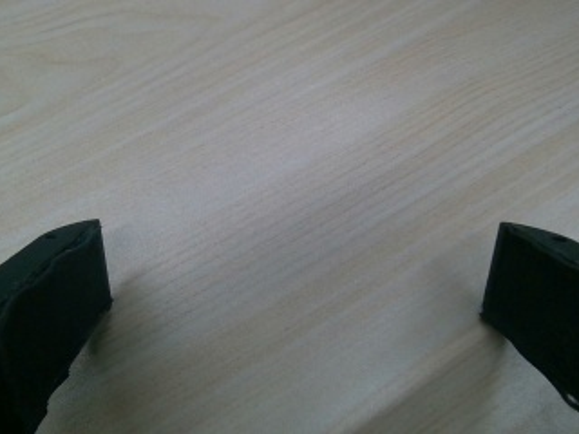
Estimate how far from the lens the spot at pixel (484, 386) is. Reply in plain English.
The camera is separated from the spot at pixel (484, 386) by 0.095 m.
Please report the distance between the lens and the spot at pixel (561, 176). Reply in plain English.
Measured from the camera, the spot at pixel (561, 176) is 0.123 m away.
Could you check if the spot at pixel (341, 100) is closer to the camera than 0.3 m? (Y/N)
Y.
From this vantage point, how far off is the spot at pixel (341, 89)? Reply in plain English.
The spot at pixel (341, 89) sits 0.133 m from the camera.
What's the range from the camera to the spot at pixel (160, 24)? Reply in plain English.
Measured from the camera, the spot at pixel (160, 24) is 0.142 m away.
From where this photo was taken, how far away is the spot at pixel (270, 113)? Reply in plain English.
The distance from the camera to the spot at pixel (270, 113) comes out to 0.127 m.
